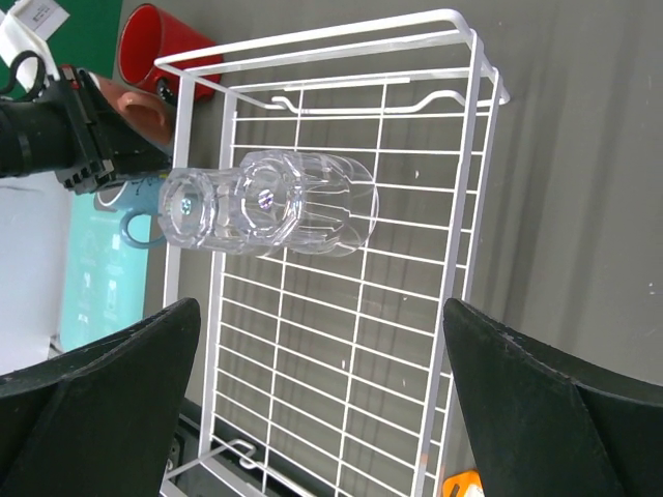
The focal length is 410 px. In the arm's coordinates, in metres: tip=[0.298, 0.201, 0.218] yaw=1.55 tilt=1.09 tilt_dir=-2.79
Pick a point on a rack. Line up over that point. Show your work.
Rack: pixel (327, 387)
Going straight down, the gripper lands at: (472, 299)
Error right in the image ≈ -0.140 m
Error up in the image ≈ -0.086 m
Image right, in the arm's axes = (cos(yaw), sin(yaw)) = (cos(1.55), sin(1.55)) = (0.021, 1.000)
Image up, in the arm's axes = (-sin(yaw), cos(yaw)) = (-1.000, 0.021)
Move = error right × image right + error up × image up = -0.140 × (0.021, 1.000) + (-0.086) × (-1.000, 0.021) = (0.083, -0.142) m
New position = tip + move = (0.298, 0.201) + (0.083, -0.142) = (0.381, 0.059) m
Distance to move = √(0.083² + (-0.142)²) = 0.164 m
Lined up to begin with (within 0.02 m)? 0.164 ≥ 0.02, so no
